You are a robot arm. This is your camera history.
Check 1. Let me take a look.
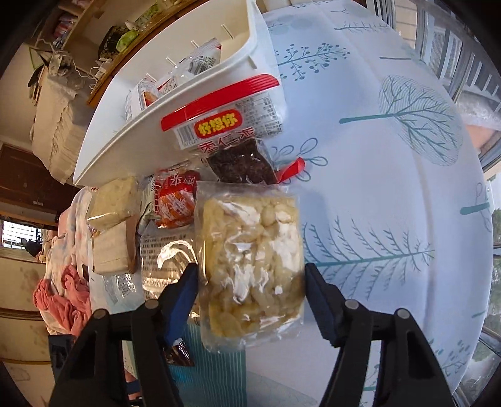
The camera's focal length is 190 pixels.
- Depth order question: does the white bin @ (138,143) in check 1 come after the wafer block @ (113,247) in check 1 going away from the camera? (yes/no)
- no
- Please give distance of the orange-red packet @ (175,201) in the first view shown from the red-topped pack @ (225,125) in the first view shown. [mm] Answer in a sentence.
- Measured in 3D, the distance from the orange-red packet @ (175,201) in the first view shown to the red-topped pack @ (225,125) in the first view shown is 77mm.
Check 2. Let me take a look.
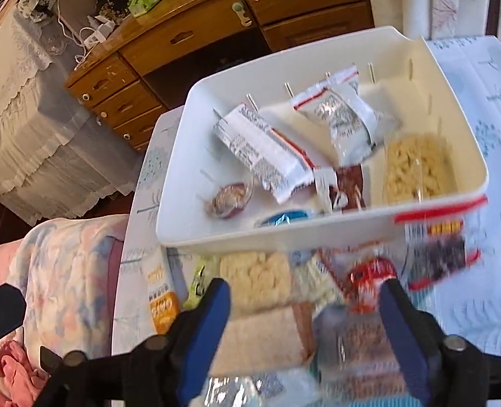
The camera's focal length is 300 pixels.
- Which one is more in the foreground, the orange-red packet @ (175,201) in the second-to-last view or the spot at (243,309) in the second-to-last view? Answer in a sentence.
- Of the orange-red packet @ (175,201) in the second-to-last view and the spot at (243,309) in the second-to-last view, the shallower in depth is the spot at (243,309) in the second-to-last view.
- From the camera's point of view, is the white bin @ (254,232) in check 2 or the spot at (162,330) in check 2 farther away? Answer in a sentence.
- Of the spot at (162,330) in check 2 and the white bin @ (254,232) in check 2, the camera is farther from the spot at (162,330) in check 2.
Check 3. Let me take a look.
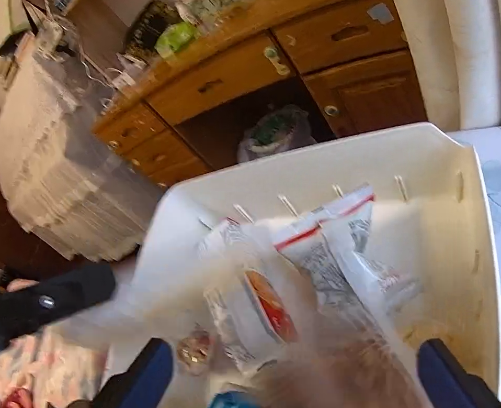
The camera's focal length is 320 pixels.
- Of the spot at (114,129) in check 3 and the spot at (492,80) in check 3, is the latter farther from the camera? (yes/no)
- no
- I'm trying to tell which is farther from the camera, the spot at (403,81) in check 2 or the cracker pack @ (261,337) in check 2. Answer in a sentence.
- Of the two, the spot at (403,81) in check 2 and the cracker pack @ (261,337) in check 2, the farther is the spot at (403,81) in check 2.
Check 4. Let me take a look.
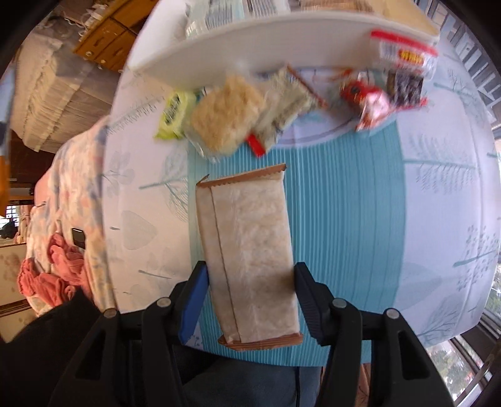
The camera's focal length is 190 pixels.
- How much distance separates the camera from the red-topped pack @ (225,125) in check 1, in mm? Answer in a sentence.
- Measured from the camera, the red-topped pack @ (225,125) in check 1 is 107mm away.
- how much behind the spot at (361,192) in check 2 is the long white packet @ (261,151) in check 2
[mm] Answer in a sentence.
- The camera's distance to the long white packet @ (261,151) in check 2 is greater than its distance to the spot at (361,192) in check 2 by 46mm.
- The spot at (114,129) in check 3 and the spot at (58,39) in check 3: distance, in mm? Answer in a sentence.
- A straight line from the spot at (114,129) in check 3 to the spot at (58,39) in check 3 would be 483mm long.
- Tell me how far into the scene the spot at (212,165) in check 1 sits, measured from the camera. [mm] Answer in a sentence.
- The range from the camera to the spot at (212,165) in check 1 is 129mm.
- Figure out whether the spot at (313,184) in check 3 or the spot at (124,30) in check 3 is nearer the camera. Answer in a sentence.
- Out of the spot at (124,30) in check 3 and the spot at (313,184) in check 3, closest to the camera is the spot at (313,184) in check 3.
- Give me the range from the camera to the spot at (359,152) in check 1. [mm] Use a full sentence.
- The camera's distance to the spot at (359,152) in check 1 comes out to 121mm.
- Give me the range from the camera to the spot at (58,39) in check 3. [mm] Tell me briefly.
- The depth of the spot at (58,39) in check 3 is 985mm.
